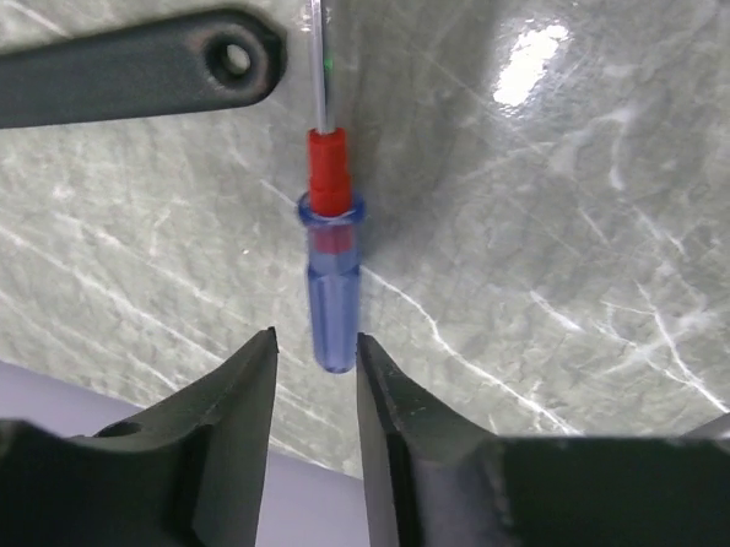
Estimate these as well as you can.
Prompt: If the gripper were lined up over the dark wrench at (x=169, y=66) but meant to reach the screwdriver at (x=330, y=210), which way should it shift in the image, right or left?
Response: right

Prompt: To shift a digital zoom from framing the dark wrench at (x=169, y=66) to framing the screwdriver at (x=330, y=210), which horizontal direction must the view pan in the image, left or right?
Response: right

